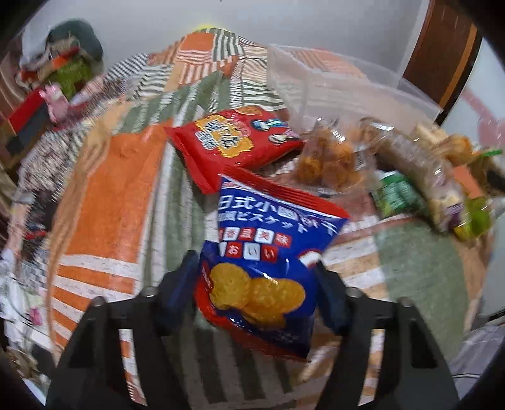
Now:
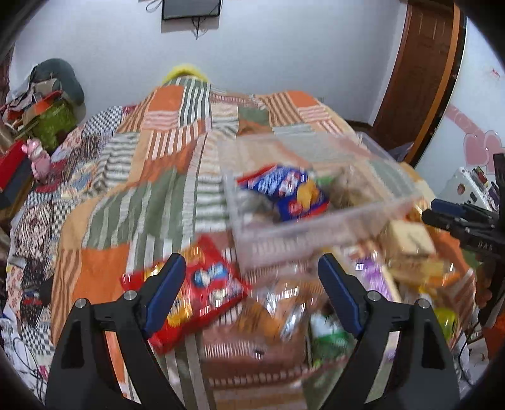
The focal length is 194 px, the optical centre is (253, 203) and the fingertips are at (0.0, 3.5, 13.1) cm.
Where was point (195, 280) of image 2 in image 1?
[254, 124]
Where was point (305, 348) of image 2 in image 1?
[371, 196]
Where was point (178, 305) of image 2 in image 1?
[236, 140]
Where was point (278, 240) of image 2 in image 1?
[333, 91]
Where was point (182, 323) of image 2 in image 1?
[241, 154]
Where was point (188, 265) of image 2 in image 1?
[246, 114]
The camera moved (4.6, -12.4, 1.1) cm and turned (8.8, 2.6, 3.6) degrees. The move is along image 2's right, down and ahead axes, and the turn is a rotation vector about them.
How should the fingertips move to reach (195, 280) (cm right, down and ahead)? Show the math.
In image 1: (254, 124)
Lens distortion: too large to triangulate
Estimated depth ≈ 17.5 cm
Right of the camera ≈ -5.7 cm
Down from the camera ≈ 7.5 cm
From the fingertips = (right, down, depth) − fingertips = (-5.7, 7.5, 17.5) − (0.0, 3.5, 13.1) = (-5.7, 4.0, 4.4) cm
Between the fingers? no
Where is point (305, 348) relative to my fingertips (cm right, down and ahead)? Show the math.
In image 1: (371, 196)
Lens distortion: too large to triangulate
Estimated depth ≈ 13.7 cm
Right of the camera ≈ 4.8 cm
Down from the camera ≈ 13.3 cm
From the fingertips = (right, down, depth) − fingertips = (4.8, 13.3, 13.7) − (0.0, 3.5, 13.1) = (4.8, 9.8, 0.6) cm
Between the fingers? no
